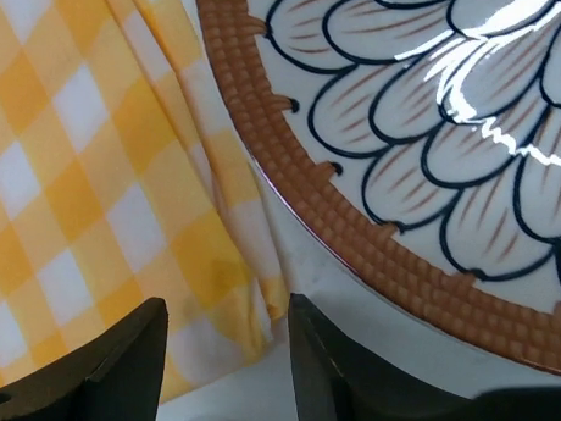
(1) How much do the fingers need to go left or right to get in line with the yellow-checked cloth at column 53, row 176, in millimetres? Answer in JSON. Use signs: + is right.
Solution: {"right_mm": -73}
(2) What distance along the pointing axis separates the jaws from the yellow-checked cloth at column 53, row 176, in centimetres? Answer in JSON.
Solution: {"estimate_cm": 6.7}
